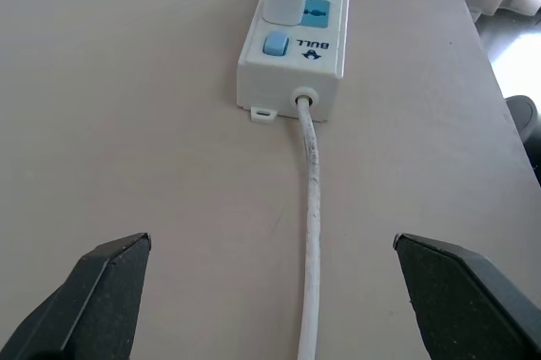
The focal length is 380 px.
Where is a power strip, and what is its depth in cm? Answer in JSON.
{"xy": [288, 64], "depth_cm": 19.8}
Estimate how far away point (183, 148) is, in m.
0.21
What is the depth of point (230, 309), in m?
0.16
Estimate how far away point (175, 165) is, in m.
0.20
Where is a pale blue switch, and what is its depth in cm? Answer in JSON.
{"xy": [276, 45], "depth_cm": 20.1}
